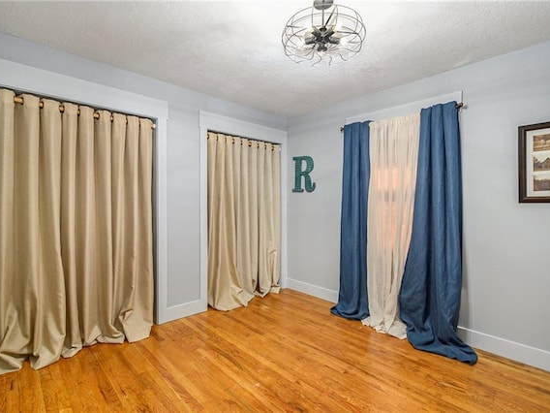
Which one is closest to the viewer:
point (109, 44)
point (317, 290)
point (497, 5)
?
point (497, 5)

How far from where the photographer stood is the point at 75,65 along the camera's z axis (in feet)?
8.09

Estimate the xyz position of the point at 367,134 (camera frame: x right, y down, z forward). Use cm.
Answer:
(105, -82, 332)

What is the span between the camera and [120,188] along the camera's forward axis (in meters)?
2.75

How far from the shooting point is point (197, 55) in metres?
2.48

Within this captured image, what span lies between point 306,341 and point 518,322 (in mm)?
1762

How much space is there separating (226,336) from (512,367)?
2389mm

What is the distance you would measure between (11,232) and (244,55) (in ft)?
7.74

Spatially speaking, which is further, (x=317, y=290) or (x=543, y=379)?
(x=317, y=290)

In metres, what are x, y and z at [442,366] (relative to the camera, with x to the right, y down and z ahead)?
(1.33, 1.28, 2.34)

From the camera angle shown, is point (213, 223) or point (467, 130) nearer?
point (467, 130)

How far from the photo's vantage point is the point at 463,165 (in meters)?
2.71

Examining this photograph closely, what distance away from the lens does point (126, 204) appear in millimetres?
2860

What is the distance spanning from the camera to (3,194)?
84.1 inches

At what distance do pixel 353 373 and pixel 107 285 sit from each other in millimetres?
2270

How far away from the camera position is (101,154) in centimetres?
265

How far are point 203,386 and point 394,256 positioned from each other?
2153 millimetres

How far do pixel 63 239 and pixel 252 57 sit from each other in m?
2.27

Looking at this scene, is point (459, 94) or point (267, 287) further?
point (267, 287)

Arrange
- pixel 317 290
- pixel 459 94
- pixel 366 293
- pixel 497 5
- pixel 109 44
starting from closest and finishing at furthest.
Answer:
pixel 497 5 → pixel 109 44 → pixel 459 94 → pixel 366 293 → pixel 317 290

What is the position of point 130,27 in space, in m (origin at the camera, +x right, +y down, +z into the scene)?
(-1.06, -1.30, 2.08)

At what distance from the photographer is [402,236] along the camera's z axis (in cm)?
299

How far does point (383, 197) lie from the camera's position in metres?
3.15
